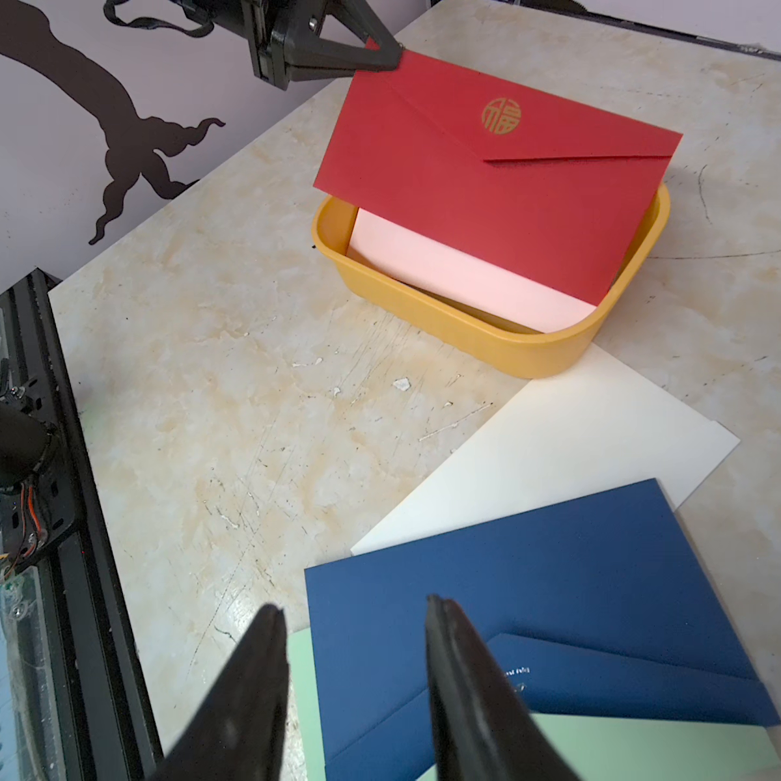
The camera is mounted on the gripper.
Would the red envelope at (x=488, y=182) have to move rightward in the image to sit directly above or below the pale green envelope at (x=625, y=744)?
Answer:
yes
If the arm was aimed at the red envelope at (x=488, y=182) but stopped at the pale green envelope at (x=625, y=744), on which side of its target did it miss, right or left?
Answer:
right
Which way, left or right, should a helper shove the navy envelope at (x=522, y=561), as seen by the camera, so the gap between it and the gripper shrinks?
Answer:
left
